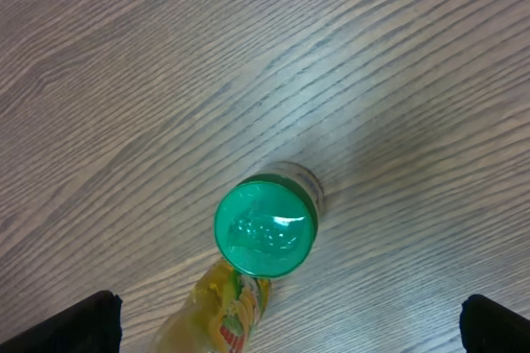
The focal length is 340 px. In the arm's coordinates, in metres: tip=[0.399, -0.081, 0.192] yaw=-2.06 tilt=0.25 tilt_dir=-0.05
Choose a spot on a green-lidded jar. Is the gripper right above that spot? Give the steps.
Green-lidded jar: pixel (271, 209)
Spot straight below the gripper: (325, 180)
Gap right in the picture ~ -0.030 m
Gap up in the picture ~ -0.003 m
Picture right, in the arm's axes = (cos(yaw), sin(yaw)) = (cos(-2.06), sin(-2.06)) = (-0.470, -0.883)
Picture up, in the arm's axes = (-sin(yaw), cos(yaw)) = (0.883, -0.470)
Move = gap right * picture right + gap up * picture up = -0.030 * (-0.470, -0.883) + (-0.003) * (0.883, -0.470) = (0.011, 0.028) m
Target = tip + move = (0.399, -0.081) + (0.011, 0.028) = (0.410, -0.053) m
Distance to move = sqrt(0.011**2 + 0.028**2) = 0.030 m
Lined up (within 0.02 m)? 0.030 >= 0.02, so no
